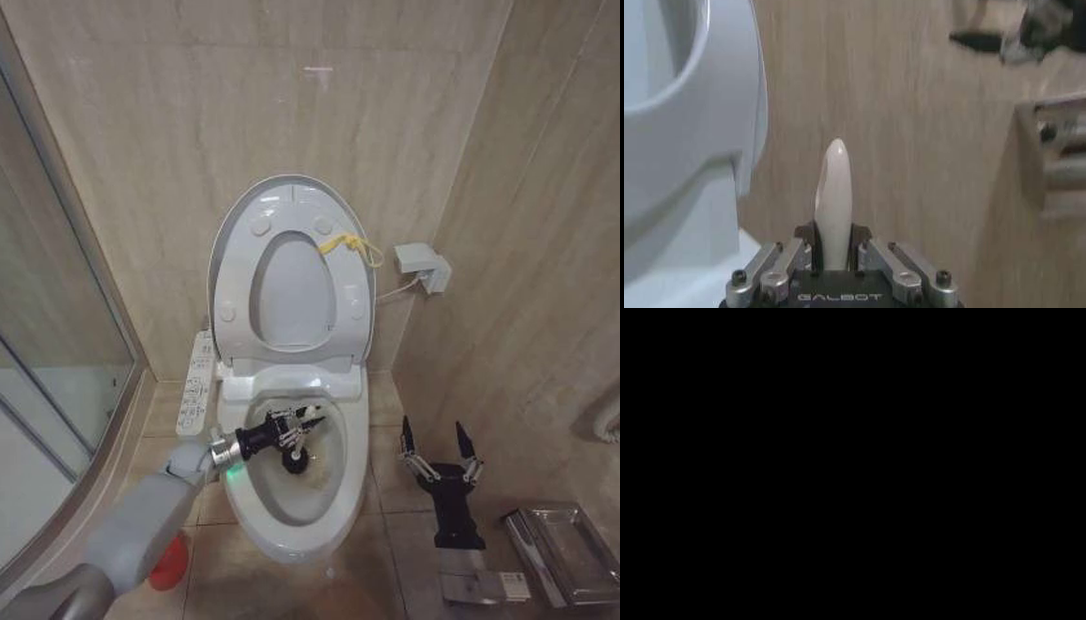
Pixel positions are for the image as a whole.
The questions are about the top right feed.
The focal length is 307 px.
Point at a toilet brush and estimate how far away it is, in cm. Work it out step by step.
Pixel: (833, 188)
Edge pixels: (815, 203), (852, 204)
Size in the image = √((852 - 815)² + (204 - 203)²) = 37 px
True size ≈ 2.4 cm
Distance = focal length · true size / size in the image = 307 · 2.4 / 37 = 19.9 cm
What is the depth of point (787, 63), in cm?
66.6
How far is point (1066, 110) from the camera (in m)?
0.446
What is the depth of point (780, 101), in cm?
67.1
